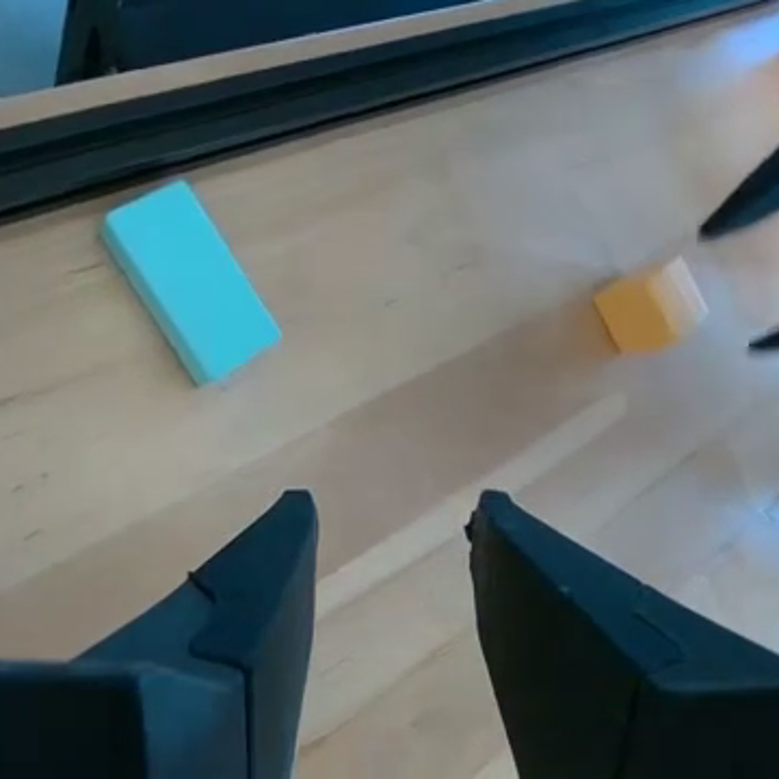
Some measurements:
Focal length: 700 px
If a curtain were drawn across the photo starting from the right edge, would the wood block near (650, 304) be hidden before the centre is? yes
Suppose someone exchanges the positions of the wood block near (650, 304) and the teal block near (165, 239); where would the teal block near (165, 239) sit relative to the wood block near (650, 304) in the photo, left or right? right
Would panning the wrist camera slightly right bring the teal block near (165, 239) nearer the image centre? no
